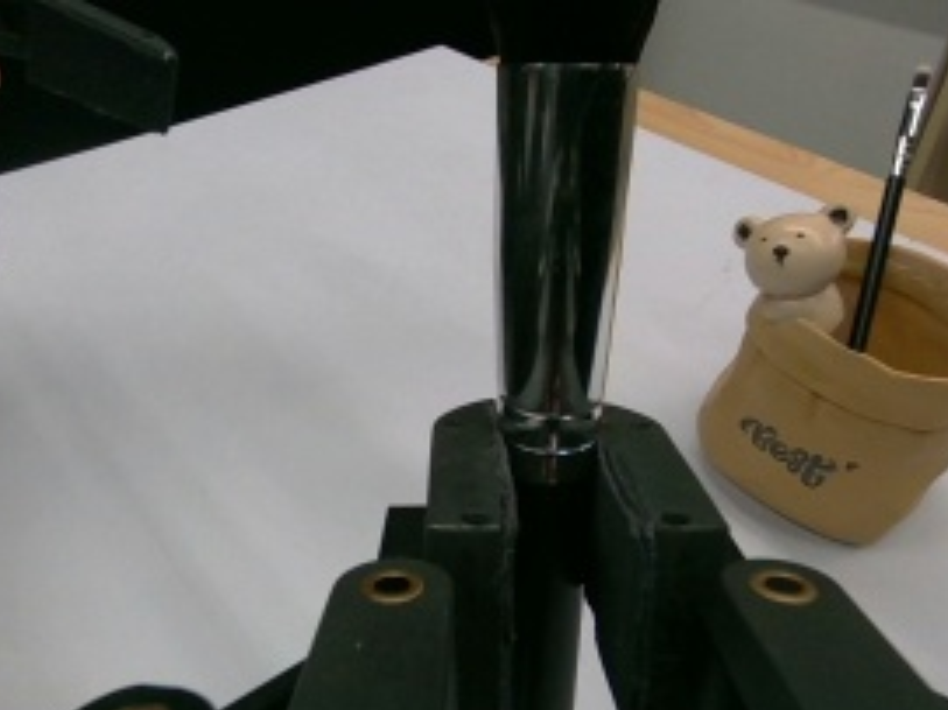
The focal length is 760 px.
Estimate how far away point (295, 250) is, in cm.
40.1
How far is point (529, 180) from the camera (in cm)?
7.8
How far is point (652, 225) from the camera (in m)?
0.415
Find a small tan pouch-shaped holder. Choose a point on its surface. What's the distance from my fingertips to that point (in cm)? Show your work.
Where the fingertips would meet: at (533, 463), depth: about 11.2 cm
Small tan pouch-shaped holder: at (834, 428), depth: about 23.1 cm
Ahead = object depth - fingertip depth = 23.1 - 11.2 = 11.9 cm
Right of the fingertips: about 10.1 cm
Down from the fingertips: about -0.4 cm
Total distance = sqrt(ahead^2 + right^2 + down^2) = sqrt(11.9^2 + 10.1^2 + (-0.4)^2) = 15.6 cm
